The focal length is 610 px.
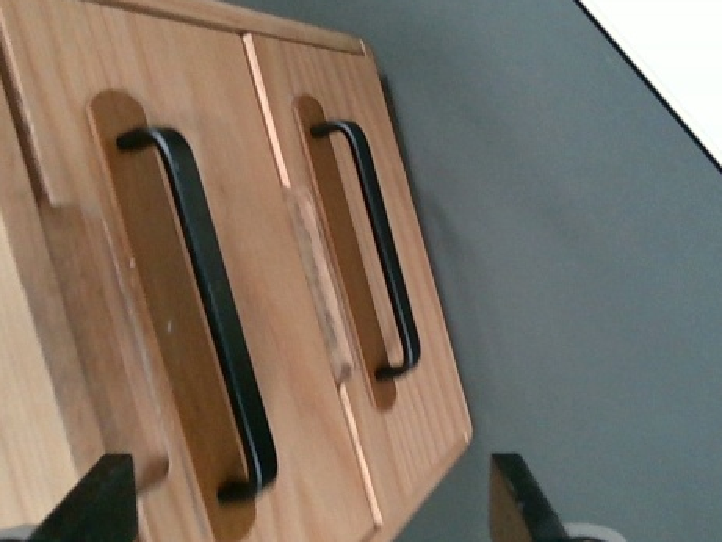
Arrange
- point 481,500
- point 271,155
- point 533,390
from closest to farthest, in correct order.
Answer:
point 271,155, point 533,390, point 481,500

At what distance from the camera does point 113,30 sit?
0.883 feet

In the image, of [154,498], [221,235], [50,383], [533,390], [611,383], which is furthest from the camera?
[533,390]

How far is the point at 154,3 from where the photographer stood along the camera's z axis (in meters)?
0.294

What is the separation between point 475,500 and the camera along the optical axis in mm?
535

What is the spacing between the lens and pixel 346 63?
44.0 centimetres

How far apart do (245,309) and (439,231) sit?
0.232 m

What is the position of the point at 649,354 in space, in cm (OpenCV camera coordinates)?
(20.5, 6.0, 43.6)

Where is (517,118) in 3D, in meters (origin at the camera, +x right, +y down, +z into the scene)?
(0.115, -0.113, 0.446)

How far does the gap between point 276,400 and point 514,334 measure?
236mm

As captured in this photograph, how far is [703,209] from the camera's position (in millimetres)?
398

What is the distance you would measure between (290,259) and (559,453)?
286 mm

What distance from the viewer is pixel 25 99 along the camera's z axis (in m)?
0.228

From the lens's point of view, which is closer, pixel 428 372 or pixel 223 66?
pixel 223 66

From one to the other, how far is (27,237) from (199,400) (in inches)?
3.82

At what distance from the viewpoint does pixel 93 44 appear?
0.259 m

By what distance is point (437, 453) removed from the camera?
1.479 ft

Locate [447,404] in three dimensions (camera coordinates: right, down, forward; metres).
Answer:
(0.067, 0.105, 0.479)

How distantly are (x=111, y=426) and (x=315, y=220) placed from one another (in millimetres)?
181

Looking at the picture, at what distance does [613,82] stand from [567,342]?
0.191m

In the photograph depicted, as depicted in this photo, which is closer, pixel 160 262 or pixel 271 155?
pixel 160 262

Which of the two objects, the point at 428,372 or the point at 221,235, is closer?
the point at 221,235

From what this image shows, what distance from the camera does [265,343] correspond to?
0.318 metres
